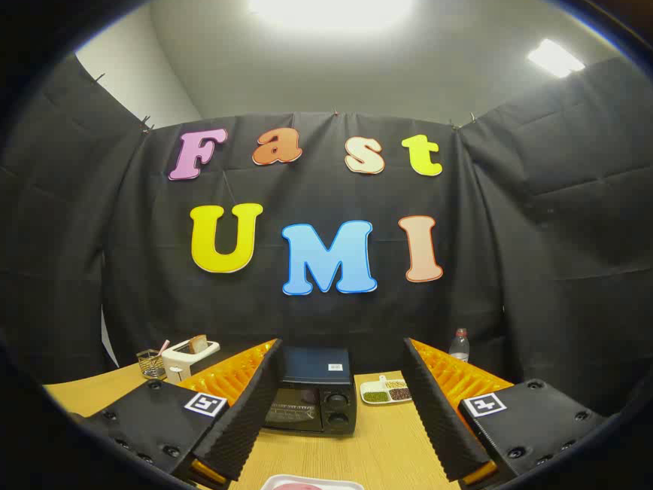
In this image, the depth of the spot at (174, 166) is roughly 1.016 meters.
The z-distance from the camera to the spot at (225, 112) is 2.477 meters.
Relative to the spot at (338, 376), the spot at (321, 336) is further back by 0.450 meters.
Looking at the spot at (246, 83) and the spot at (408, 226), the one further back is the spot at (246, 83).
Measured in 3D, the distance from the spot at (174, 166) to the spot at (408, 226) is 1.167 meters.
